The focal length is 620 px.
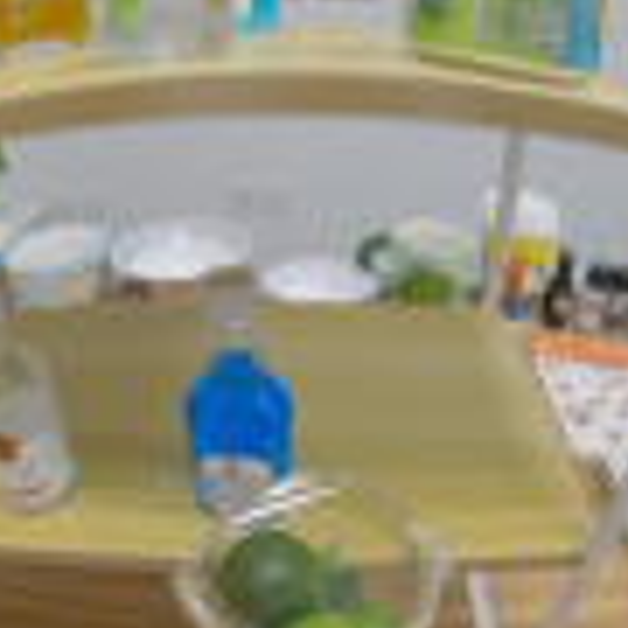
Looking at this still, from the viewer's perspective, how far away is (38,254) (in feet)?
2.065

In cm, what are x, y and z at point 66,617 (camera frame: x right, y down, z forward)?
(-16.6, 19.4, 34.3)

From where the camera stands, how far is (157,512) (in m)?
0.231

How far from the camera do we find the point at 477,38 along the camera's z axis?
0.140 meters

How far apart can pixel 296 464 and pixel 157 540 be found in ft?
0.232

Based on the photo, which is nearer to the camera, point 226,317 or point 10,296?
point 226,317

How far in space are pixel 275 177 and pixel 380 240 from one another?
1.404 m

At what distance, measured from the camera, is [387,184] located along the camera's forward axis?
6.650 ft

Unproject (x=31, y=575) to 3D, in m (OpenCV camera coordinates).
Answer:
(-0.203, 0.178, 0.370)

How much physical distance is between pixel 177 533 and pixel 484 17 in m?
0.206

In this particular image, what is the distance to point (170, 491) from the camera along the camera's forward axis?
242 millimetres

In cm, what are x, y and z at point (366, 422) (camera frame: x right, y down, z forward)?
(2.5, 5.1, 28.4)

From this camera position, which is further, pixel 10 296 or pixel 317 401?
pixel 10 296

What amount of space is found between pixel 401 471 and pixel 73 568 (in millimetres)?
265

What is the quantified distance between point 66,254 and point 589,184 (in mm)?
1893

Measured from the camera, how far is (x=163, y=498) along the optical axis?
23.8 cm

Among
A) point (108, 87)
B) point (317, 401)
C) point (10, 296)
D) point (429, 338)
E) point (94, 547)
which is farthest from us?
point (10, 296)

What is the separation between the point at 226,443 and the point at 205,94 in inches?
4.71

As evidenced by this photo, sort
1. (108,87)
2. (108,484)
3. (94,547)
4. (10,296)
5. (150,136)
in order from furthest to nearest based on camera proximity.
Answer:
(150,136), (10,296), (108,484), (94,547), (108,87)

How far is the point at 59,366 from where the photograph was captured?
32.0 cm

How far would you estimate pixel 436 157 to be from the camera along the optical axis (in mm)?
1972

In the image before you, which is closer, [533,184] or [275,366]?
[275,366]

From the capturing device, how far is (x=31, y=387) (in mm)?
208
